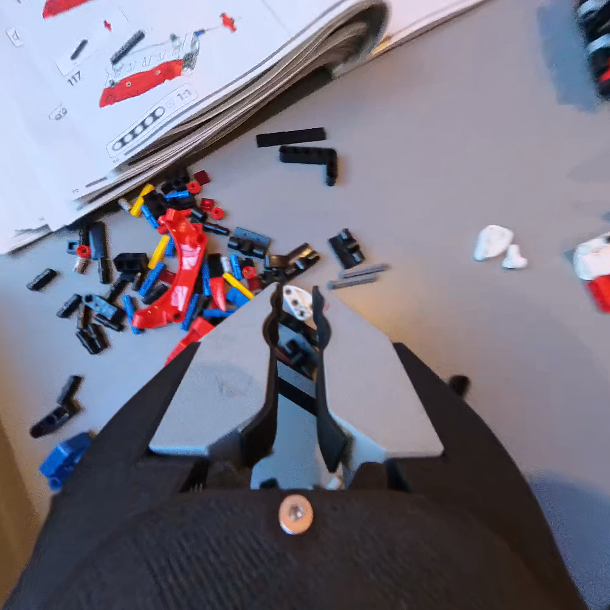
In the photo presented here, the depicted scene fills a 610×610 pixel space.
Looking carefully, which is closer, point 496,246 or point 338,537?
point 338,537

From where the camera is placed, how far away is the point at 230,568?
4.2cm

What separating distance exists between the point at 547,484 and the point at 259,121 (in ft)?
0.983

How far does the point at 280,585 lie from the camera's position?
0.133ft

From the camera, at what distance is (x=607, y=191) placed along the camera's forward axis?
8.54 inches

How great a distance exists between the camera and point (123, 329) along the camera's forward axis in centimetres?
17.1

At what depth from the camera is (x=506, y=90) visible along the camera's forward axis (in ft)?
0.745

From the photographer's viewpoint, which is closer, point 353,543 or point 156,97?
point 353,543

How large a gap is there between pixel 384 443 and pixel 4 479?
215mm

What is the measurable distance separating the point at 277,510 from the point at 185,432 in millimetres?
29

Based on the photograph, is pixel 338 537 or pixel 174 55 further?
pixel 174 55

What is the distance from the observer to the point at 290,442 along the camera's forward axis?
0.550 ft

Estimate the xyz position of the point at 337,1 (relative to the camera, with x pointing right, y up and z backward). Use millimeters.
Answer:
(18, 172, -171)

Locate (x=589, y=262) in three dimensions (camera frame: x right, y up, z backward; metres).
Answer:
(0.189, 0.027, -0.197)

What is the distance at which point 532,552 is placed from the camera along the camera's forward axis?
0.158 feet

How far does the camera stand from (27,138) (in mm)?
181

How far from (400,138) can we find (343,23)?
76 mm

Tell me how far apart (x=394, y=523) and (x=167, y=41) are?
0.260 metres

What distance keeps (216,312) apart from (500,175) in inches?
8.65

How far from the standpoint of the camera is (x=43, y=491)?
0.152 m

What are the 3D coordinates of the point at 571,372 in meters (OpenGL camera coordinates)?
(0.172, -0.045, -0.189)
